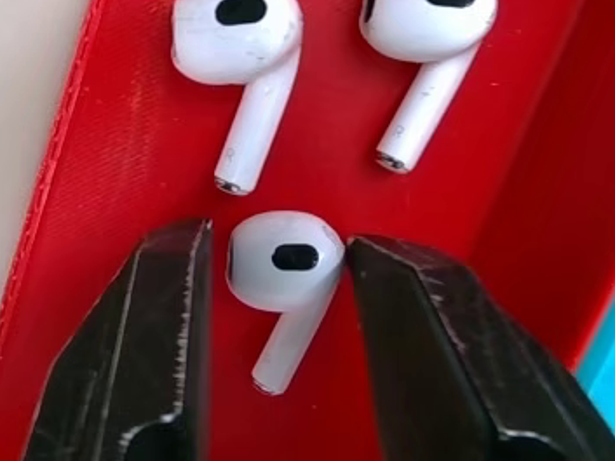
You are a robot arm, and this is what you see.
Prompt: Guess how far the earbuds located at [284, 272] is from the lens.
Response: Around 10.0cm

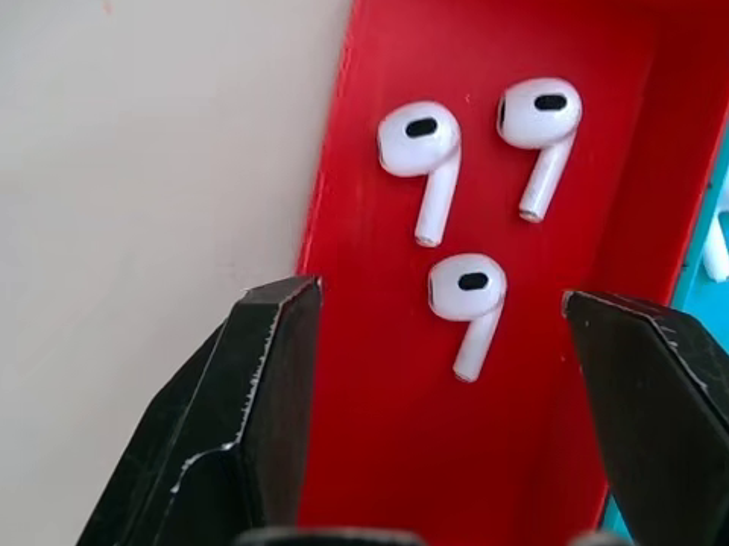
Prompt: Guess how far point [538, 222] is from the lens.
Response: Around 13.7cm

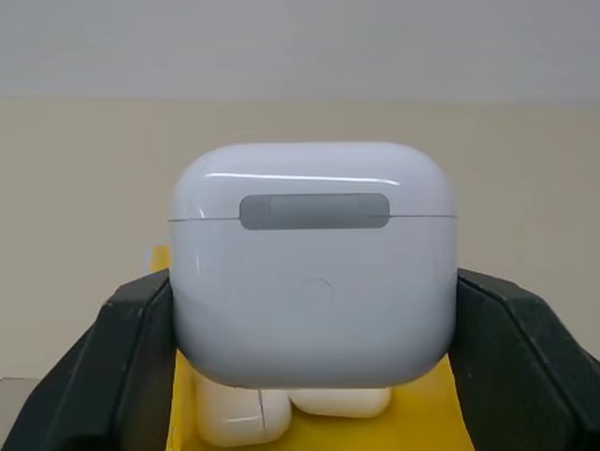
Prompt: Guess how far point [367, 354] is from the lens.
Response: Around 8.5cm

